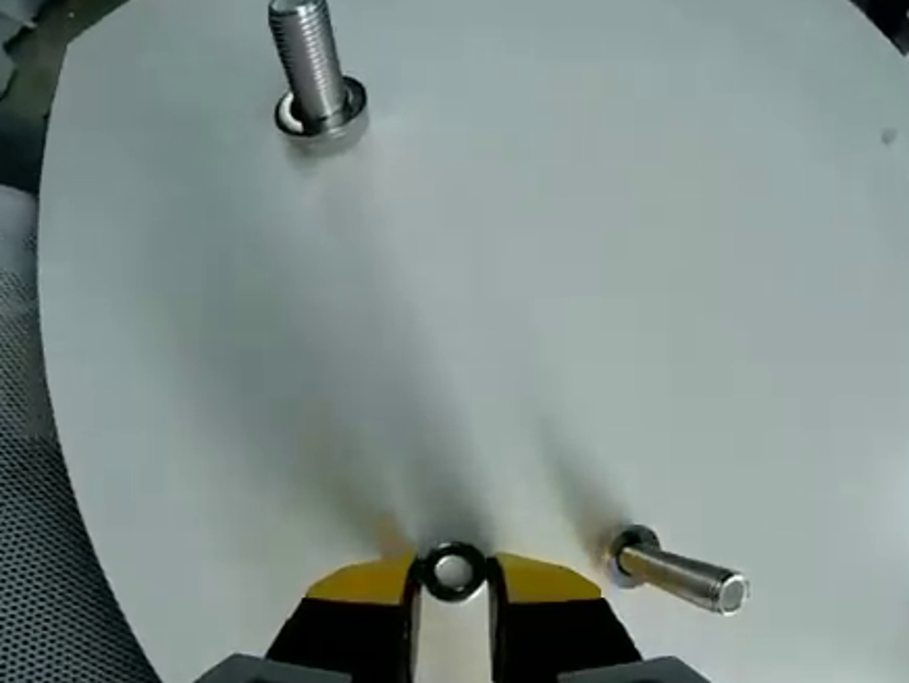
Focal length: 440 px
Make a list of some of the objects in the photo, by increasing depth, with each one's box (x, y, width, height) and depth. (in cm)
silver metal bolt: [607, 525, 144, 89]; 10.7 cm
silver metal bolt: [435, 556, 41, 35]; 11.7 cm

